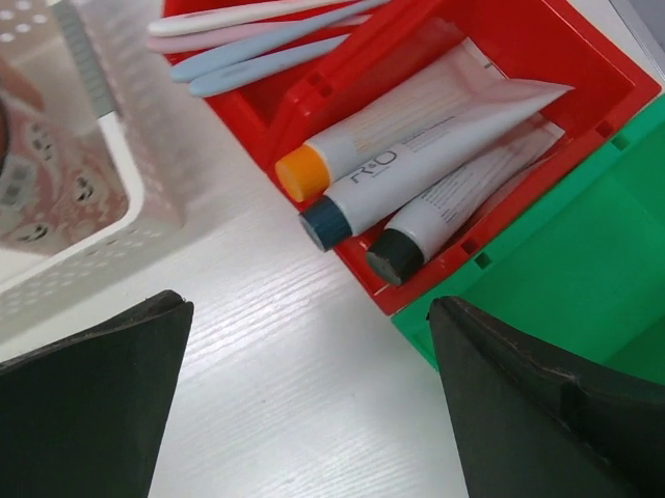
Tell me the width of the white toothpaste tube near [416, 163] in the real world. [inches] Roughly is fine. 1 inch
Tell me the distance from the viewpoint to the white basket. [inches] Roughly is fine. 13 inches
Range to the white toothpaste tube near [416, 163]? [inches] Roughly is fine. 10 inches
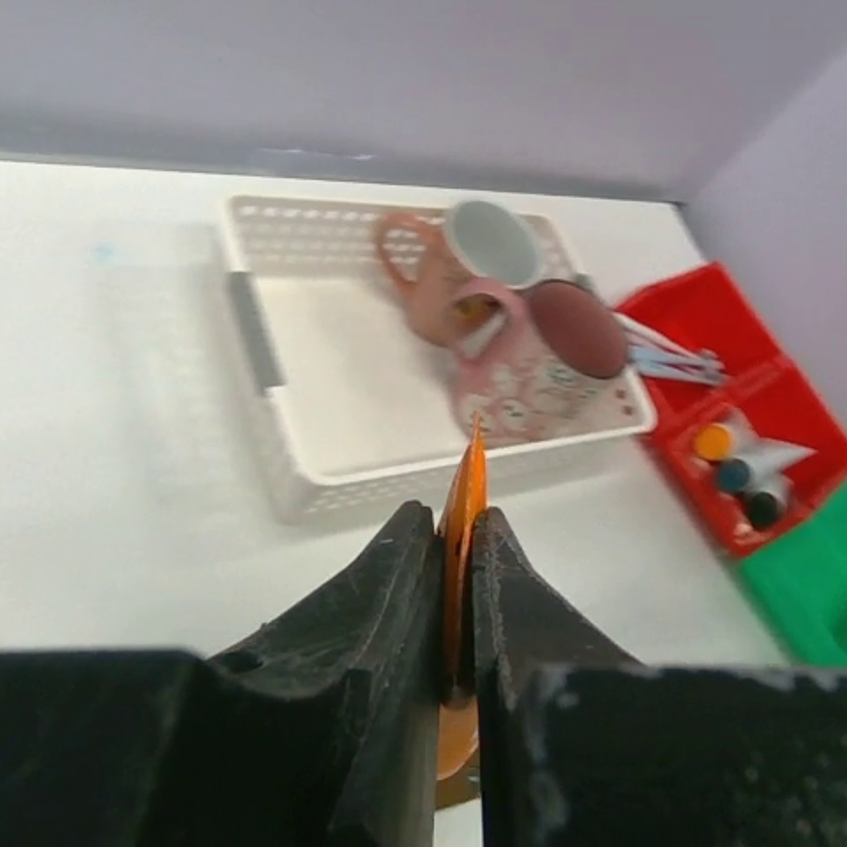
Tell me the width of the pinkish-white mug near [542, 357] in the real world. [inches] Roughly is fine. 5 inches
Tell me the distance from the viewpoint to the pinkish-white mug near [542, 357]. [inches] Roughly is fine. 20 inches
